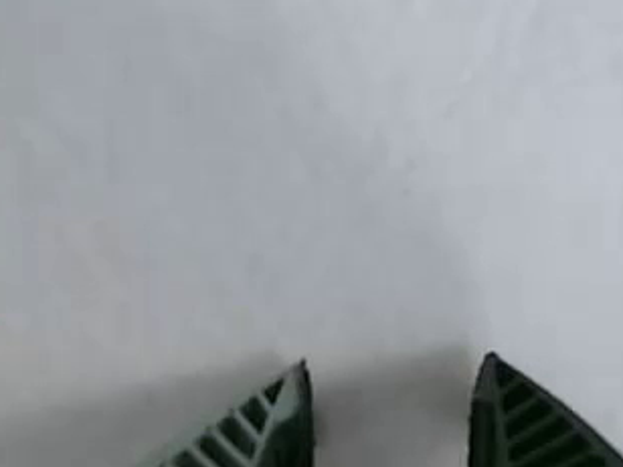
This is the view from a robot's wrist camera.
Tell me how far it is between pixel (431, 231) and pixel (265, 164). Give it in centimeters. Roughly is fine. Digits only. -> 3
Checking: how far is pixel (431, 231) from my camera right now, in centimeters? Roughly is fine. Digits only. -> 14
In this picture, how far from the camera is pixel (585, 348), in centimeters? Roughly is fine. Digits only. -> 14
Please report the distance between the lens and pixel (555, 352). Give it in centimeters. Roughly is fine. Digits only. -> 14
